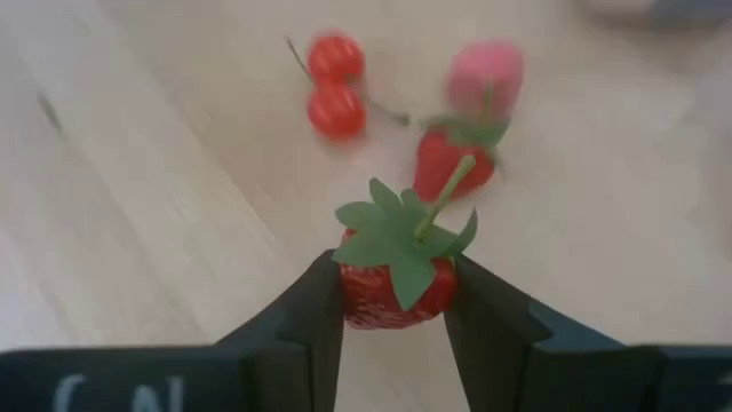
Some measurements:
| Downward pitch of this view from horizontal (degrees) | 77 |
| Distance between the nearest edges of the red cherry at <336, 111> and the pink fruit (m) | 0.04 |
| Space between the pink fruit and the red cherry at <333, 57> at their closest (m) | 0.04 |
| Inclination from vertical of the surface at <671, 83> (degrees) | 90 |
